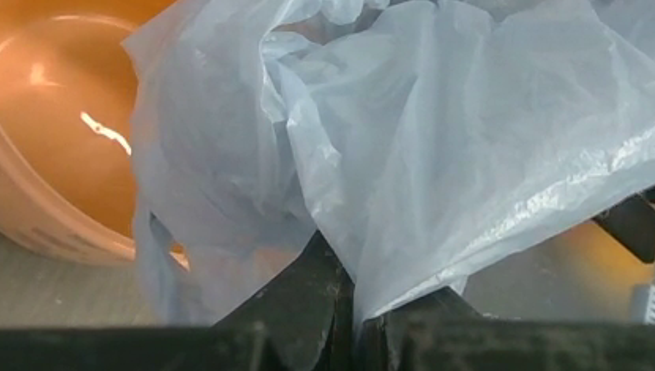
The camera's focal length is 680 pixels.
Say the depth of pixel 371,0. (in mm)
133 mm
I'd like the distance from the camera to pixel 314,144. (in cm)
11 cm
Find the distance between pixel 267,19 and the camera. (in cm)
12 cm
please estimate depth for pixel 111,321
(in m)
0.53 m
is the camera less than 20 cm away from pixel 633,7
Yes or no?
Yes
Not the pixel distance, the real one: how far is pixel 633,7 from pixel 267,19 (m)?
0.07 m
